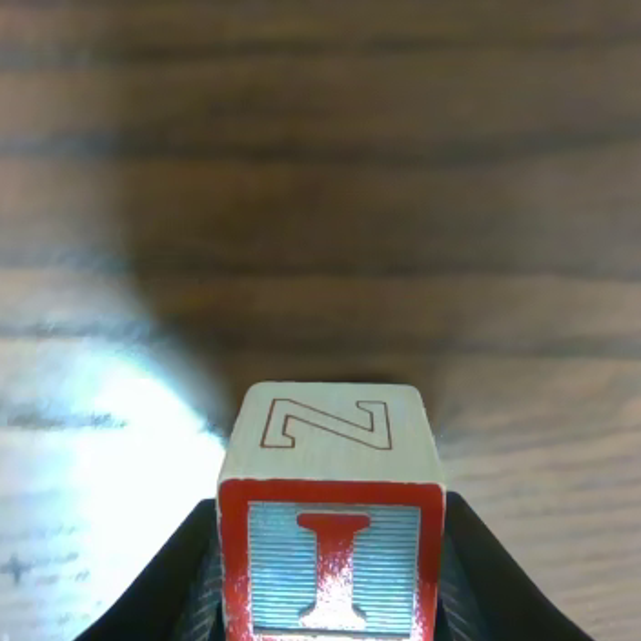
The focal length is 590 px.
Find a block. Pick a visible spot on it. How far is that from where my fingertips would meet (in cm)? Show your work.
Where the fingertips would meet: pixel (317, 542), depth: about 9.5 cm
Block: pixel (330, 476), depth: about 7.6 cm
Forward = object depth - fingertip depth = 7.6 - 9.5 = -1.9 cm
Right of the fingertips: about 0.2 cm
Down from the fingertips: about -1.5 cm
Distance = sqrt(forward^2 + right^2 + down^2) = sqrt((-1.9)^2 + 0.2^2 + (-1.5)^2) = 2.4 cm
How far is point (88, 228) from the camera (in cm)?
9.3
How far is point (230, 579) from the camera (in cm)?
7.9
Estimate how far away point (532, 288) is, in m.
0.102
